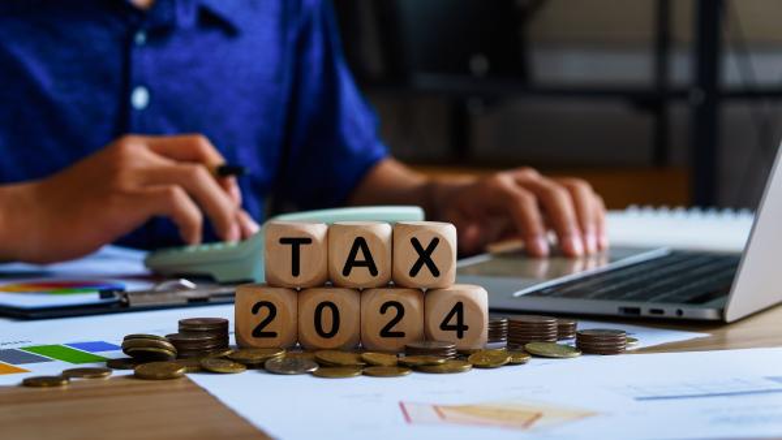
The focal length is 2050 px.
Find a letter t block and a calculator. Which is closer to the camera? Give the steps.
Letter t block: pixel (296, 254), depth ~ 98.5 cm
Calculator: pixel (252, 247), depth ~ 123.9 cm
Comparison: 98.5 < 123.9
Closer to the camera: letter t block
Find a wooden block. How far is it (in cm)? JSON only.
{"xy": [424, 254], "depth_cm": 97.8}
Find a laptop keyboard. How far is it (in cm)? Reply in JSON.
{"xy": [654, 281], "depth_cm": 119.2}
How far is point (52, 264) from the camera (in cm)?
135.3
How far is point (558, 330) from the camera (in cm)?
102.5
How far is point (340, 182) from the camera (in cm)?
176.5
